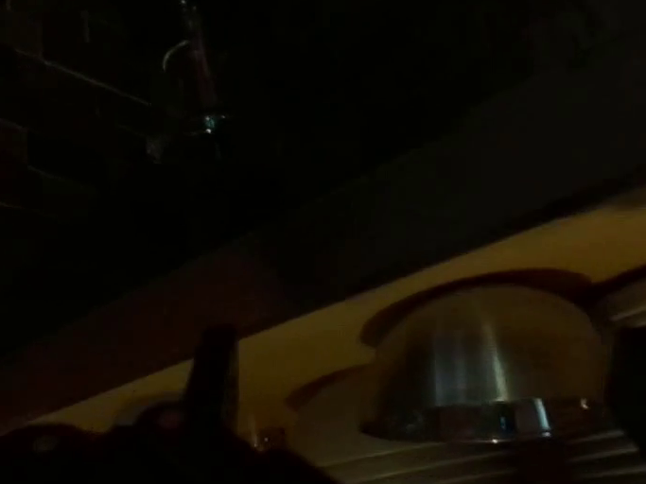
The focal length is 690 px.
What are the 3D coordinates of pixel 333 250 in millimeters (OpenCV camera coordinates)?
(4, 3, 265)

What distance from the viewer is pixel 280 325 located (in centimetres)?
29.1

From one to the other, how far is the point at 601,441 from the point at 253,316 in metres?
0.179

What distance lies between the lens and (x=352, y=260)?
0.259 metres

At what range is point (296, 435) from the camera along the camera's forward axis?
441 mm

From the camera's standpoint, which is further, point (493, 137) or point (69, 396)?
point (69, 396)

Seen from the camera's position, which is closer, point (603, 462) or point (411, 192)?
point (411, 192)

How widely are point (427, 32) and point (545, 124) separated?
527mm

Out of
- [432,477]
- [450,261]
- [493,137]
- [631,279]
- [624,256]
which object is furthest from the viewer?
[432,477]

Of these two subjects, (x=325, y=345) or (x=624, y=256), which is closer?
(x=624, y=256)

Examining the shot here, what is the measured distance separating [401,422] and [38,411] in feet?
0.671

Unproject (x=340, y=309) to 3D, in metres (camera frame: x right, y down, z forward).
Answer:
(0.007, 0.029, 0.289)

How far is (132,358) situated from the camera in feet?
1.086

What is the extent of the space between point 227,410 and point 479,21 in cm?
62.7

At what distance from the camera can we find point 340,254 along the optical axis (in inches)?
10.34

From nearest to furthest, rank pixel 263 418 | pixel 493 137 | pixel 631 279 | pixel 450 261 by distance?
pixel 493 137 < pixel 450 261 < pixel 631 279 < pixel 263 418

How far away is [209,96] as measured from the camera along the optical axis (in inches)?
24.79

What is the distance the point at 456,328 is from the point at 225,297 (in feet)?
0.322

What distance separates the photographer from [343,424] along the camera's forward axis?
410 mm

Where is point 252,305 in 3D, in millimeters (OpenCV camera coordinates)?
(-30, 27, 287)

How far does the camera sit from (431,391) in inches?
11.01

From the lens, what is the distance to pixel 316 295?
0.268 metres

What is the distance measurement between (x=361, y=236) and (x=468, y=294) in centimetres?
7.1
